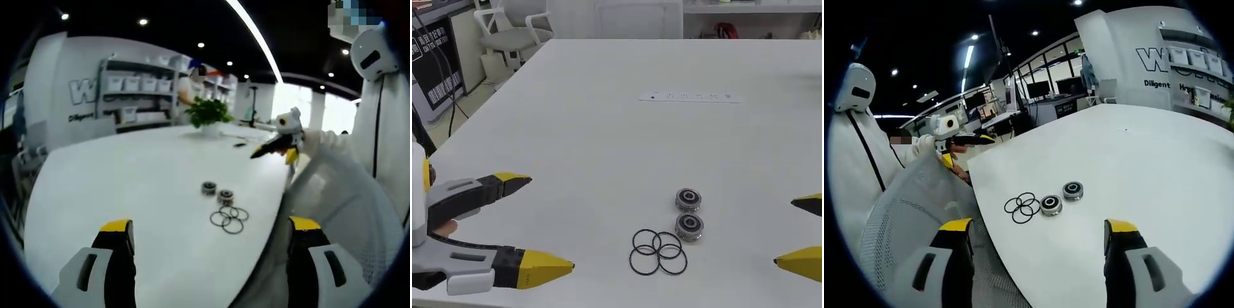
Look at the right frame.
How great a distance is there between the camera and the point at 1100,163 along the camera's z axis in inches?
12.90

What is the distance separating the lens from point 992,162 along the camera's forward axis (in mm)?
519

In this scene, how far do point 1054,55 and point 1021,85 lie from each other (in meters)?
1.91

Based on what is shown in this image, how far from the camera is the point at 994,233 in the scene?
0.22 m

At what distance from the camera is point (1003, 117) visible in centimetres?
85.8

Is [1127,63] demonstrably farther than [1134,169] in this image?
Yes

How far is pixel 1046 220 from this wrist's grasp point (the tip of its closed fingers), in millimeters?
113

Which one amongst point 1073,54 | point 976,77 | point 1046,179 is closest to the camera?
point 1046,179

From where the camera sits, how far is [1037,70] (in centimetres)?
410.4

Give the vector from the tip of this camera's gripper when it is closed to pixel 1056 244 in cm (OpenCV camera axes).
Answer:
(2.8, 7.1, 5.2)

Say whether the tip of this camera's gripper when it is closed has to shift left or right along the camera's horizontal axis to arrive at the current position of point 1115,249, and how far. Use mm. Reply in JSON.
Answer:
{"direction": "right", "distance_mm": 60}

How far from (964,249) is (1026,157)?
0.40 metres

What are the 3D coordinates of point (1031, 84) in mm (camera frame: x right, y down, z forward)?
(-88, -1545, 2585)

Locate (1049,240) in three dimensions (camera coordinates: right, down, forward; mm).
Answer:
(22, 131, 186)

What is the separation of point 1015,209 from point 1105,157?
0.882ft

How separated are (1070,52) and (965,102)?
10.666 ft

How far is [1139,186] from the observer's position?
0.705 feet

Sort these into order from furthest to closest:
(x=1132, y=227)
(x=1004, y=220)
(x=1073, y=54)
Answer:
(x=1073, y=54) > (x=1004, y=220) > (x=1132, y=227)

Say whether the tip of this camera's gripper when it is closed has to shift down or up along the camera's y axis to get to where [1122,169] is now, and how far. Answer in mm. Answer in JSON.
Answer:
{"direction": "up", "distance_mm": 34}

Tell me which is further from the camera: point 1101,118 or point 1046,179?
point 1101,118

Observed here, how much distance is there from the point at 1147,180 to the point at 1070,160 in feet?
0.73

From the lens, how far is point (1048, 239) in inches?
7.40

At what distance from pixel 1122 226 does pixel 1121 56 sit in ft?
8.76

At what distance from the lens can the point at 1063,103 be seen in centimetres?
220.9

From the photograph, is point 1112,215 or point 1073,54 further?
point 1073,54

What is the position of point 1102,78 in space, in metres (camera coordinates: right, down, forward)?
(1.217, -1.442, 1.942)

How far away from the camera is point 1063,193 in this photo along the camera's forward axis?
0.850 feet
